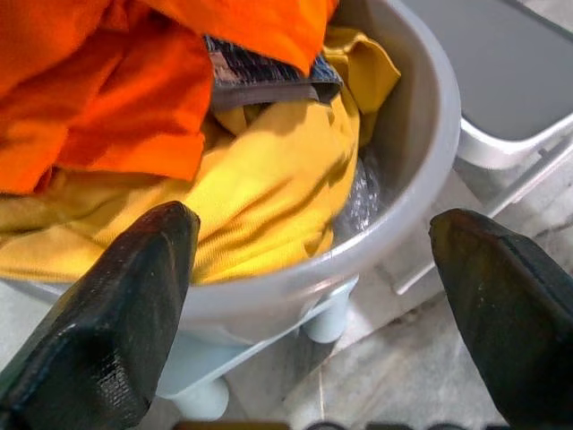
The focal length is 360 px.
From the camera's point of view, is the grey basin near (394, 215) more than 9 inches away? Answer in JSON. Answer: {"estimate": false}
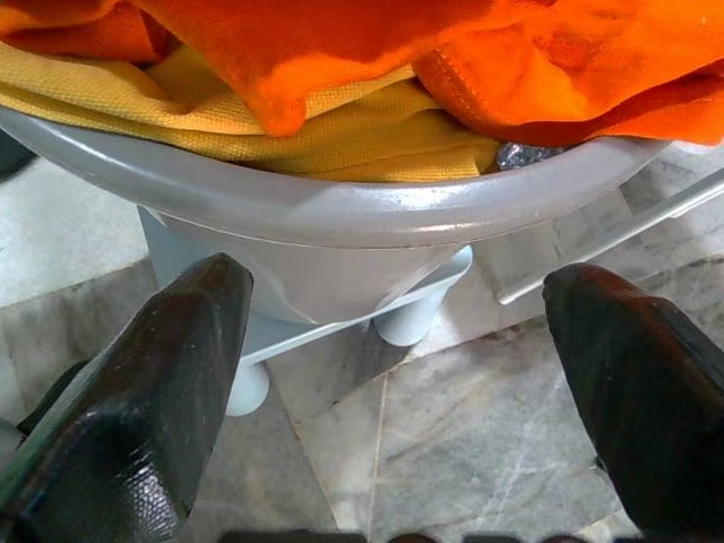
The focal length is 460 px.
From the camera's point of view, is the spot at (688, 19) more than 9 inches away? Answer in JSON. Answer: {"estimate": false}
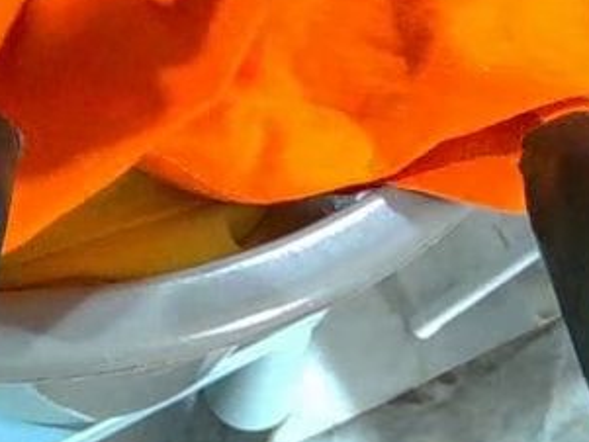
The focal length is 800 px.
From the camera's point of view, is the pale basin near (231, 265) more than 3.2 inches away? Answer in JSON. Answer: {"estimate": true}
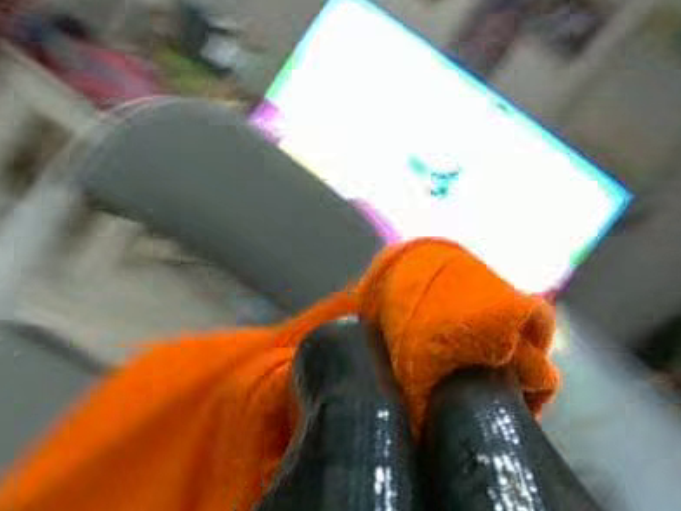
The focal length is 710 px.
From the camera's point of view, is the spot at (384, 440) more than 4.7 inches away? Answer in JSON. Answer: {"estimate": false}
